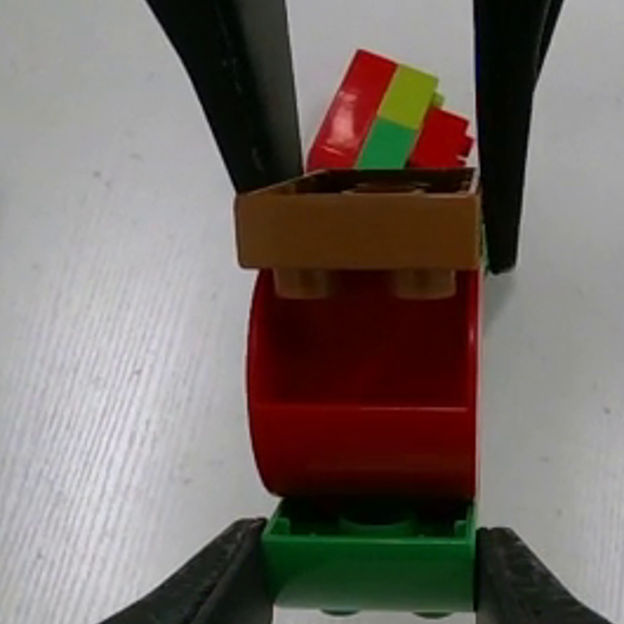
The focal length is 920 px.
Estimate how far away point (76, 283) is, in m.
0.38
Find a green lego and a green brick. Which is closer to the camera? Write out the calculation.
Green lego: at (366, 554), depth ≈ 13.2 cm
Green brick: at (387, 149), depth ≈ 38.6 cm
Compare the depths: 13.2 < 38.6
Closer to the camera: green lego
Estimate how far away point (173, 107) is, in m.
0.41
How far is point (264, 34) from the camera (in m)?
0.13
